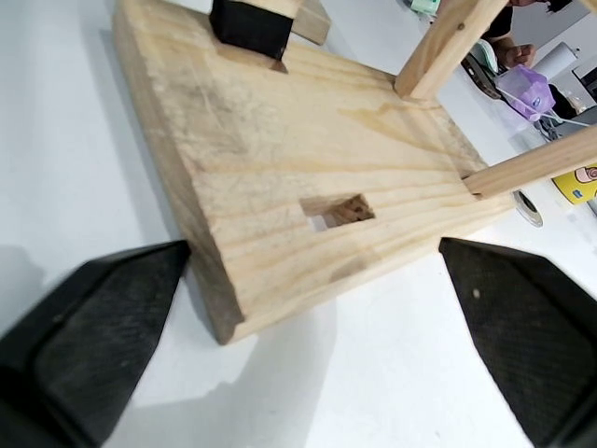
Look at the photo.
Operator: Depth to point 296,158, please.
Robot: 4 in
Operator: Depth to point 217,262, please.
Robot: 3 in
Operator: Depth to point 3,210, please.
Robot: 3 in
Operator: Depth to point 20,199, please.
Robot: 3 in
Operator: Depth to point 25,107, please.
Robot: 4 in
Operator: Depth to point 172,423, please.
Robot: 3 in
